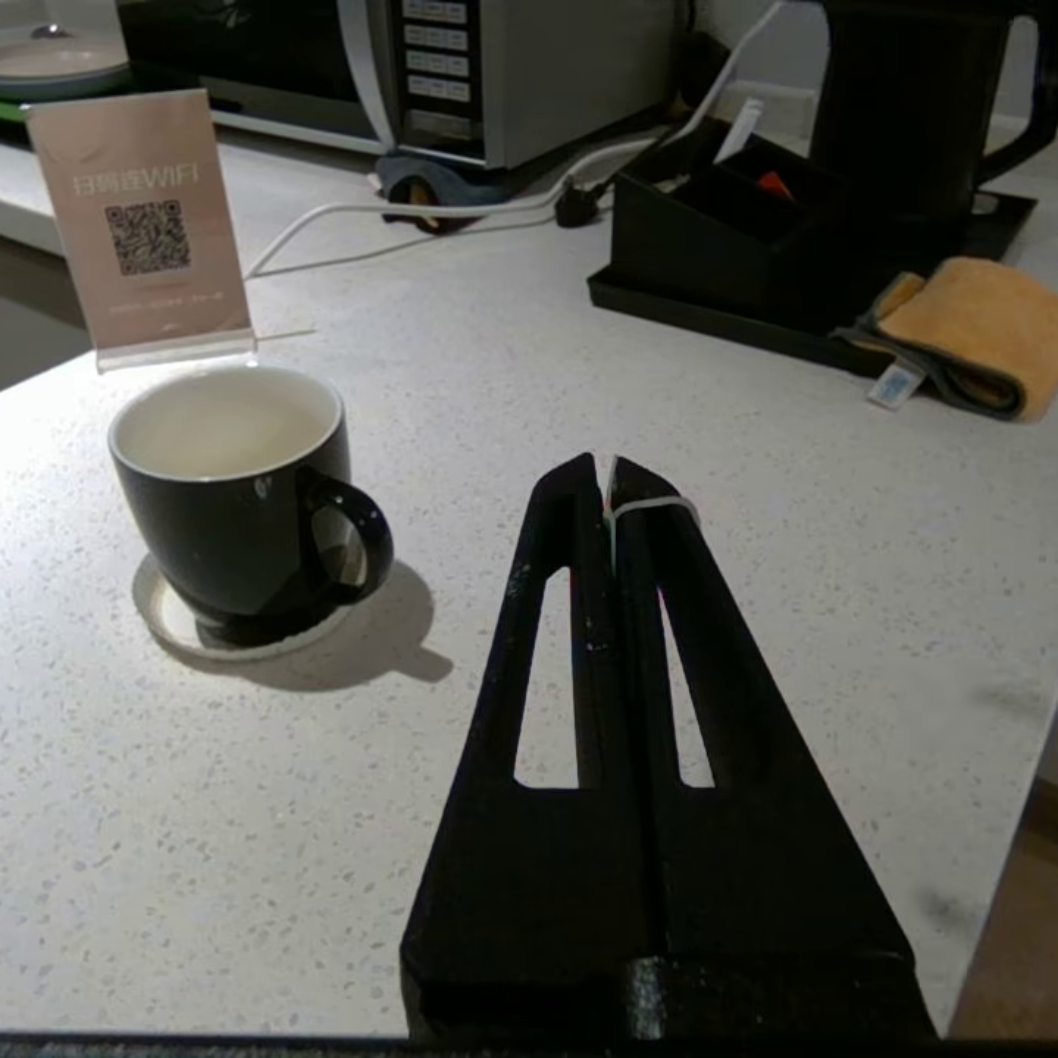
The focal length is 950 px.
A grasp on the cup at (229, 445) requires a jaw opening of about 0.08 m.
At full length, the cup at (229, 445) measures close to 0.12 m.
